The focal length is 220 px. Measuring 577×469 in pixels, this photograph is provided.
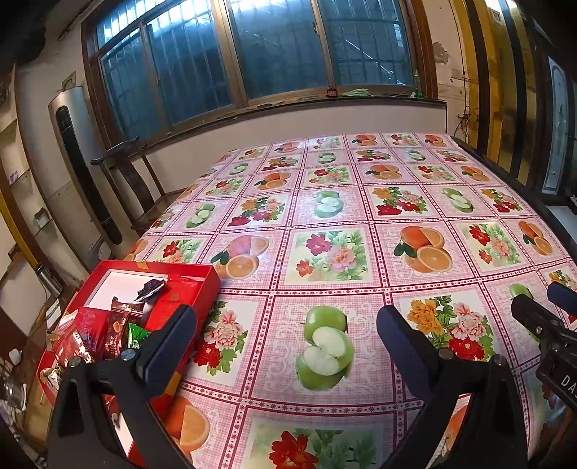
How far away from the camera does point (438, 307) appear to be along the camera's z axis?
17.7 centimetres

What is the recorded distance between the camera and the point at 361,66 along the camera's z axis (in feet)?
3.632

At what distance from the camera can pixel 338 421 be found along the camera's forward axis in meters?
0.121

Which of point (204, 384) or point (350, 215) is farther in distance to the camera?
point (350, 215)

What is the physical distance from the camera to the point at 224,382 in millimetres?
162

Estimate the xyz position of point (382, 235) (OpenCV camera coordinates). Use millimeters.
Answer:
(129, -10, 279)

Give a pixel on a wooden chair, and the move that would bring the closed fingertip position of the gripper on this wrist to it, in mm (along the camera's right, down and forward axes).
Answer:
(123, 170), offset (-1055, -501, 958)

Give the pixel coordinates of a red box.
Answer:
(195, 285)

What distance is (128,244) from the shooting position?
1632 mm

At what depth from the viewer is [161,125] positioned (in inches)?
56.39

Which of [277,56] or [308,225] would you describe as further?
[277,56]

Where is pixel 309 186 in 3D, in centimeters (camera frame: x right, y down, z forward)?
(4.5, -10.9, 42.5)

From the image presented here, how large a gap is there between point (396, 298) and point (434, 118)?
4.981 ft

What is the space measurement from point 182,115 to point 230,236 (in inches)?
64.38

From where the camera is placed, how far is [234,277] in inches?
10.58

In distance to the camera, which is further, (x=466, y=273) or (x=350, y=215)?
(x=350, y=215)

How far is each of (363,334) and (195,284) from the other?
188 millimetres

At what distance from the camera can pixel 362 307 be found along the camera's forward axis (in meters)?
0.202

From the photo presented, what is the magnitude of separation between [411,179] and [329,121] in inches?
41.04
